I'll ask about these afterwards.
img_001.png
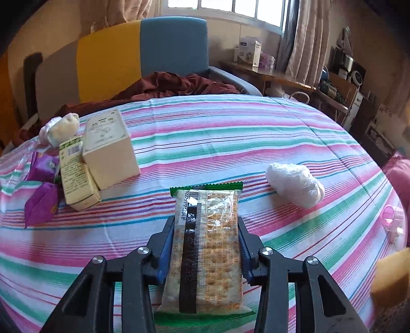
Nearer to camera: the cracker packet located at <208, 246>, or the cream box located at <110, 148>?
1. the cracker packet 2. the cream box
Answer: 1
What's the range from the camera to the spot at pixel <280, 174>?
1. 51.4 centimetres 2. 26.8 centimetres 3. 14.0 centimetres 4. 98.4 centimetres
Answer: 3
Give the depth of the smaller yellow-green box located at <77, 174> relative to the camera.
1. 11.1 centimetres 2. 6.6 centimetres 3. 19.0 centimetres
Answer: 1
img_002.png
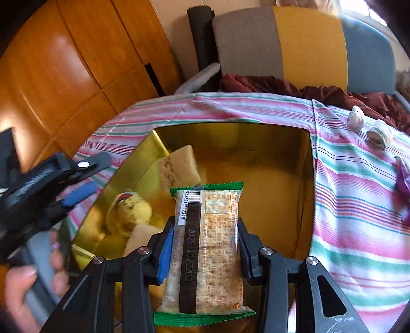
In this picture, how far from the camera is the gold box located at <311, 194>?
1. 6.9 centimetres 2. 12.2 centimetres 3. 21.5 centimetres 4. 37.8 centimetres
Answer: 2
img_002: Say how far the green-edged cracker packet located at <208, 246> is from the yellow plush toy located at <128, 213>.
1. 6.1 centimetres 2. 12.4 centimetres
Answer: 2
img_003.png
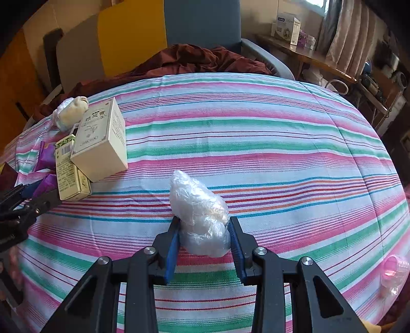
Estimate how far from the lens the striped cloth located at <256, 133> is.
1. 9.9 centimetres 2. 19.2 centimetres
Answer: 2
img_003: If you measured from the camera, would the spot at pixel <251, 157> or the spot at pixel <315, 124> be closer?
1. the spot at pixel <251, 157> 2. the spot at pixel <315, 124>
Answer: 1
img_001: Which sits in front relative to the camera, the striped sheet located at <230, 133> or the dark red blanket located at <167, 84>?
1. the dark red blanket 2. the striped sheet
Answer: 2
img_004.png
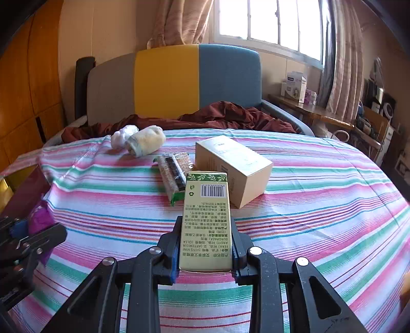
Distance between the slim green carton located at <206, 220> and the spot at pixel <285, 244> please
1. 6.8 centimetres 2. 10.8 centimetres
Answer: 2
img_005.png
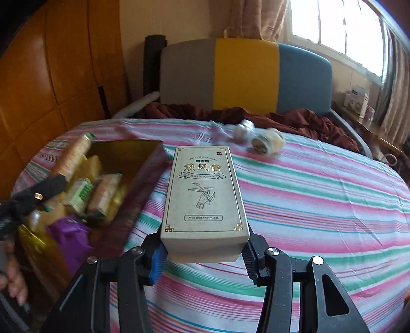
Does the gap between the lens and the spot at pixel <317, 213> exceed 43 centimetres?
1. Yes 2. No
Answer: 2
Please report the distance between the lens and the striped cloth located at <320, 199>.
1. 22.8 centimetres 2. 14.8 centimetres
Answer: 1
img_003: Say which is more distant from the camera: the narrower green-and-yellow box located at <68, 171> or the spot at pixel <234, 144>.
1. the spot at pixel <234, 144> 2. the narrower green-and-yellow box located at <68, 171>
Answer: 1
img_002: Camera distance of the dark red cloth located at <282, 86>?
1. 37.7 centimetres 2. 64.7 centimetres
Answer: 1
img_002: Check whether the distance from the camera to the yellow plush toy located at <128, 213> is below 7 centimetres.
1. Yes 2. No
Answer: 2
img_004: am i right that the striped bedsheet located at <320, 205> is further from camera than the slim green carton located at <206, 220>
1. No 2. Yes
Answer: 2
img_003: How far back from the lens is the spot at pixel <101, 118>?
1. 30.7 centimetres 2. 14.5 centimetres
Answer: 2
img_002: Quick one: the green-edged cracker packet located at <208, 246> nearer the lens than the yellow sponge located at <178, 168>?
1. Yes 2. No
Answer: 1
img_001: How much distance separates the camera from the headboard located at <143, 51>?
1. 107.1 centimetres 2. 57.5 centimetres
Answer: 2
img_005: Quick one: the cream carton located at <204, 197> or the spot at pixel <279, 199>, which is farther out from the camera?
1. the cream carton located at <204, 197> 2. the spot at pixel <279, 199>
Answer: 2
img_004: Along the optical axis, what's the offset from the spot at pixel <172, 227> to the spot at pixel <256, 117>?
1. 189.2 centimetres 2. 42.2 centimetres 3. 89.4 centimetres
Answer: 2
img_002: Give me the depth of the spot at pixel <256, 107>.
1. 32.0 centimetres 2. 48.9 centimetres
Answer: 1
